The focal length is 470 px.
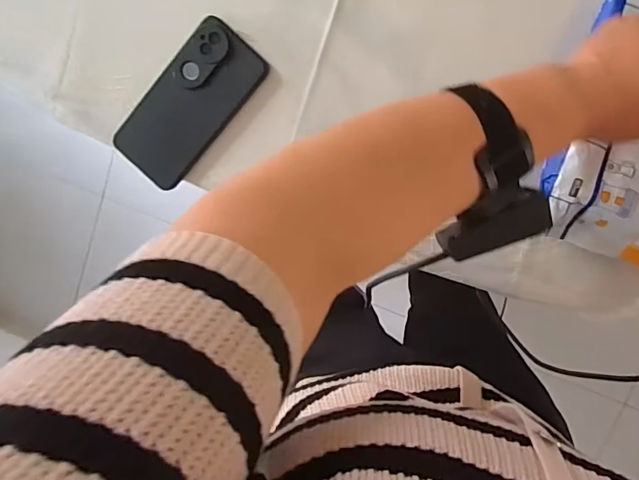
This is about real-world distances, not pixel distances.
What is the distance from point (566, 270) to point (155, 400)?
15.60 inches

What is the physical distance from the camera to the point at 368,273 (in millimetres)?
234

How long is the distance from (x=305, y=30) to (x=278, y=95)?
6.5 cm

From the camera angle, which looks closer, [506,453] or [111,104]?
[506,453]

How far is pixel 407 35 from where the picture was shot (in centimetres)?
40.5

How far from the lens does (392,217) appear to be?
9.04 inches

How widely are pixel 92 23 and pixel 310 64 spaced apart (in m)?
0.222

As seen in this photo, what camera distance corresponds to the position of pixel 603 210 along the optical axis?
13.58 inches

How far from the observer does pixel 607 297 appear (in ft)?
1.387

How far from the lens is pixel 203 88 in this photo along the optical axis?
452 millimetres

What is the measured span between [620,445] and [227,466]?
1.367 metres

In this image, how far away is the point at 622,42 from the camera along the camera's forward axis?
10.31 inches

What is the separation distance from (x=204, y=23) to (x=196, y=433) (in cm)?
39.5

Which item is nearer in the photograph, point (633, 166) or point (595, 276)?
point (633, 166)

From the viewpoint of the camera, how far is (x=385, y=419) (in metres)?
0.196

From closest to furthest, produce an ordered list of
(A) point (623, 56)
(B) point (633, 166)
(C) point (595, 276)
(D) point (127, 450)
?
(D) point (127, 450)
(A) point (623, 56)
(B) point (633, 166)
(C) point (595, 276)

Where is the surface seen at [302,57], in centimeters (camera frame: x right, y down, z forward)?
(-1.4, -17.2, 43.2)

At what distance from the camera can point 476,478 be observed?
6.87 inches

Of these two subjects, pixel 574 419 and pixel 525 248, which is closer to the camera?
pixel 525 248

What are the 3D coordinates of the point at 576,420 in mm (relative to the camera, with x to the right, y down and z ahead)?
(688, 476, 1223)

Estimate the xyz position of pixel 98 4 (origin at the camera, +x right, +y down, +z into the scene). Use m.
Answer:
(-0.211, -0.230, 0.470)

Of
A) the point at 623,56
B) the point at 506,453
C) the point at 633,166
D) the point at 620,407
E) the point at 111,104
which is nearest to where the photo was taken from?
the point at 506,453

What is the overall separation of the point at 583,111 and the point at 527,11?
163 mm
